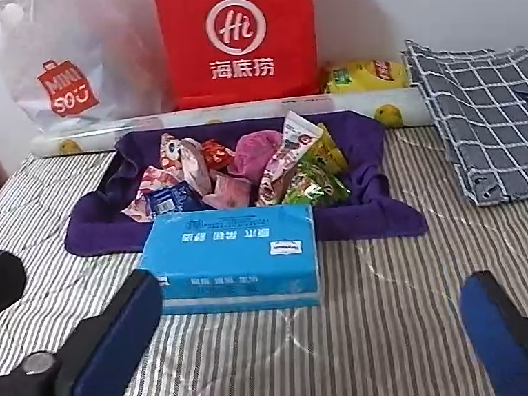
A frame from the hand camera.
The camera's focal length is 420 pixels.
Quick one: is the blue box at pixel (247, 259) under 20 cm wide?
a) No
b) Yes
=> b
